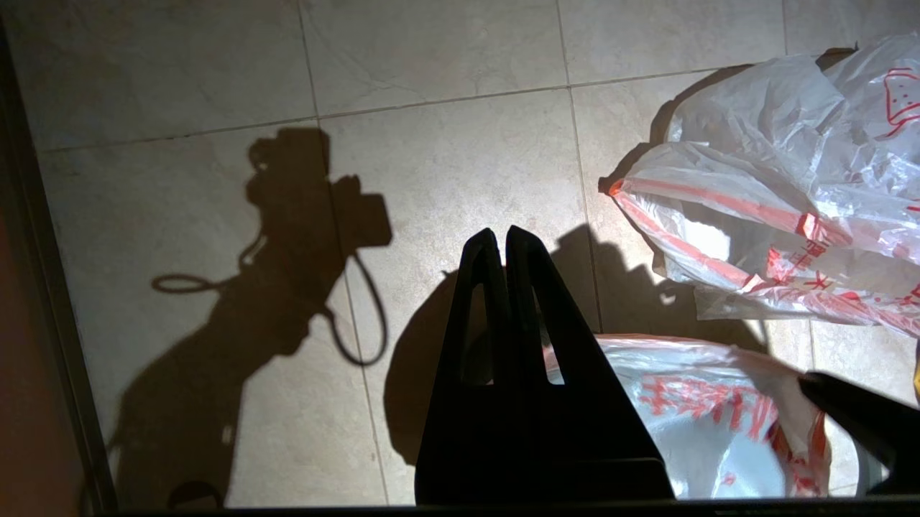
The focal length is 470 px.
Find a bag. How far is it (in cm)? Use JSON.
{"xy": [771, 198], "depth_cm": 44.1}
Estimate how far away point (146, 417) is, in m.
0.54
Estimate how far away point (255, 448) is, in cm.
55.8
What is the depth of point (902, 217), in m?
0.38
